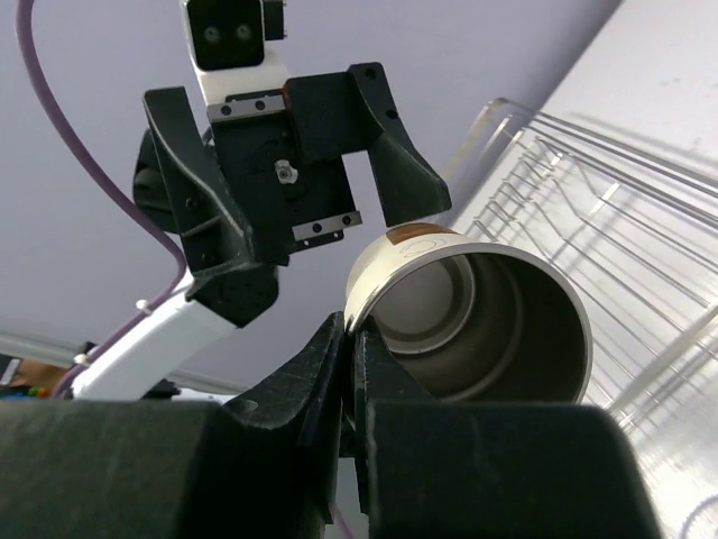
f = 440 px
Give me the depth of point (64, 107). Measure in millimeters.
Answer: 558
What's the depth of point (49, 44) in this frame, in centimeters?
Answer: 52.2
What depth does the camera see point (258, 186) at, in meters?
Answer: 0.259
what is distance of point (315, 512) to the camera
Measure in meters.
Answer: 0.075
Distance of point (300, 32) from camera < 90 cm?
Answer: Yes
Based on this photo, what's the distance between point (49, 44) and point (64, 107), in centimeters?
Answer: 7.2
